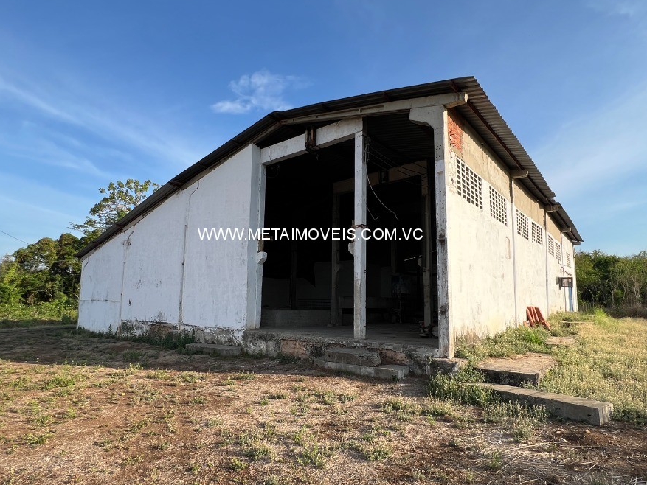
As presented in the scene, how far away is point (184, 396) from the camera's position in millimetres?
5232

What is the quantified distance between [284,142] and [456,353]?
5.70 metres

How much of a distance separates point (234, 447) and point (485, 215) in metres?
6.98

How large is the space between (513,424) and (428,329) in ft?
15.9

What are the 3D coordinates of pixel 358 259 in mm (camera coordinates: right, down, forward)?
(619, 320, 7073)

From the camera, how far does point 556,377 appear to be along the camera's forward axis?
526 centimetres

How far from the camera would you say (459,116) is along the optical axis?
296 inches

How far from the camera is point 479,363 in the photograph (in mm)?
5792

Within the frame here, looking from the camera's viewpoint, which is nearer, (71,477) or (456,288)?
(71,477)

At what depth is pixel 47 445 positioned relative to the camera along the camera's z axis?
3536mm

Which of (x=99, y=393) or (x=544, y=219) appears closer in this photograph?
(x=99, y=393)

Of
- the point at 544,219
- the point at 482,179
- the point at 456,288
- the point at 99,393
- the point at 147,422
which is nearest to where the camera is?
the point at 147,422

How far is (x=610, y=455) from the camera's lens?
3200 millimetres

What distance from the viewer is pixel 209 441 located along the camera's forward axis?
3578 millimetres

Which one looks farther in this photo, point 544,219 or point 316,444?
point 544,219

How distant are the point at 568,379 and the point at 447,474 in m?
3.17

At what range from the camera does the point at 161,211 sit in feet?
39.4

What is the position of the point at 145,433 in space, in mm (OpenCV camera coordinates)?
(-1752, 1888, 3814)

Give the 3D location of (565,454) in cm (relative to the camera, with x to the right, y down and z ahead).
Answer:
(197, 174, 323)

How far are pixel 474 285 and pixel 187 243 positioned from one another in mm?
7251

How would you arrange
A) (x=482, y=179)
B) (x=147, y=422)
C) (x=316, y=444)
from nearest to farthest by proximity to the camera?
1. (x=316, y=444)
2. (x=147, y=422)
3. (x=482, y=179)

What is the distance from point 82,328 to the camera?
1530 cm

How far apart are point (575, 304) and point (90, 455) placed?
22.7 m
